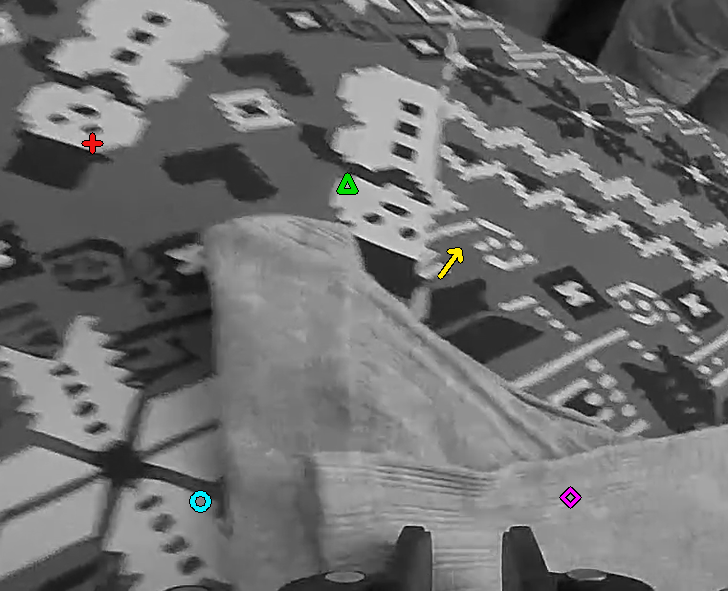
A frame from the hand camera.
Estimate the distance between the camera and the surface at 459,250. 11.0 inches
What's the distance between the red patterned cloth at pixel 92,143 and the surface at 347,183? 4.0 inches
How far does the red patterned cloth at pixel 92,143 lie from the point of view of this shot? 9.8 inches
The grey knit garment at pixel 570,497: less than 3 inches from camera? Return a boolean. false
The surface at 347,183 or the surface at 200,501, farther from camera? the surface at 347,183
